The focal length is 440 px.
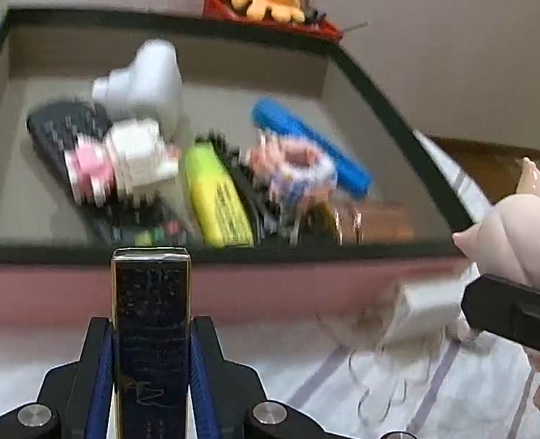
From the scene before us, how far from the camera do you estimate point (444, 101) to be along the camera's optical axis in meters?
1.832

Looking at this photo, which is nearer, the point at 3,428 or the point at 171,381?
the point at 3,428

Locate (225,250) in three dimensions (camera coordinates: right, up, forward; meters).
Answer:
(-0.017, -0.012, 0.170)

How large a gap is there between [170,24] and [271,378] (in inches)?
10.61

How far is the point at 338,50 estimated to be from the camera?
0.368 m

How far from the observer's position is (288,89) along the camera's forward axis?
38.6cm

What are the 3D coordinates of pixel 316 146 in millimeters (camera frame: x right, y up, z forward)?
(33, 49, 295)

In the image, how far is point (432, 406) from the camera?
0.714 ft

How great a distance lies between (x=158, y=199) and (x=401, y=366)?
0.537 feet

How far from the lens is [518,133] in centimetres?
230.3

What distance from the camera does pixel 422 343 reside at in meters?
0.245

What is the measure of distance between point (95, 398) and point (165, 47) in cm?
23.5

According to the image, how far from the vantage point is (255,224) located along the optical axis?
24.7cm

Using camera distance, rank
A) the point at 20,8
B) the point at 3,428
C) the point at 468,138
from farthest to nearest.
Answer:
the point at 468,138, the point at 20,8, the point at 3,428

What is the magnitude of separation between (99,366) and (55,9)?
0.291 metres

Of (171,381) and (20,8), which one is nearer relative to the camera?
(171,381)

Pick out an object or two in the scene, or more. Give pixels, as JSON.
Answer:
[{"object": "tray", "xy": [390, 99]}]

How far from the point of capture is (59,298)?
0.160 meters
